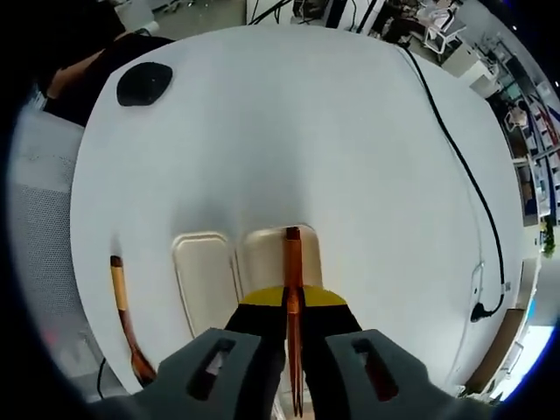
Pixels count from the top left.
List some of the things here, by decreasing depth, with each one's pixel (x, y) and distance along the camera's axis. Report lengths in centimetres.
1. beige compartment tray: [260, 256], 13.3 cm
2. beige compartment tray: [203, 262], 12.9 cm

